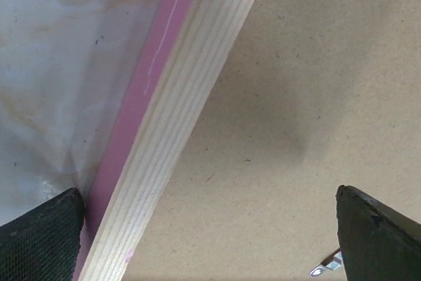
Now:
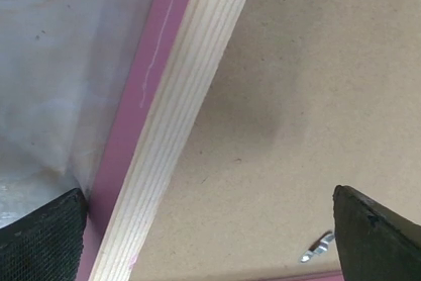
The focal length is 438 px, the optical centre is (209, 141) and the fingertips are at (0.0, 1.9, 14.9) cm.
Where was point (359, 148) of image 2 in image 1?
[382, 160]
